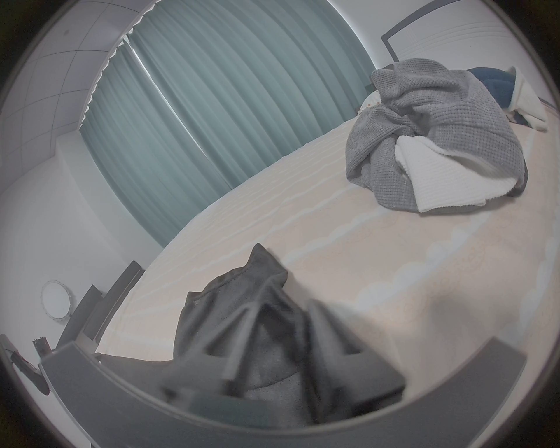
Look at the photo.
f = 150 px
[request] How far into the scene is point (236,111), counting from the camera?
[reply] 40.6 inches
[request] I'm checking: point (320,105) further than 20 inches from the camera?
[reply] yes
[request] distance from camera to point (142,224)?
[reply] 71.7 inches
